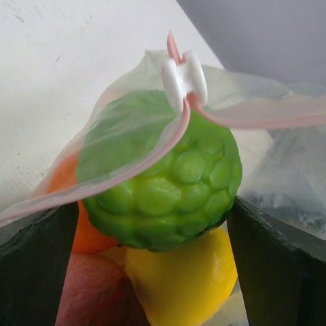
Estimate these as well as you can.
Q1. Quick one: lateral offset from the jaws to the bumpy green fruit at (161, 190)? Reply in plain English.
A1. Should be 0.4cm to the right.

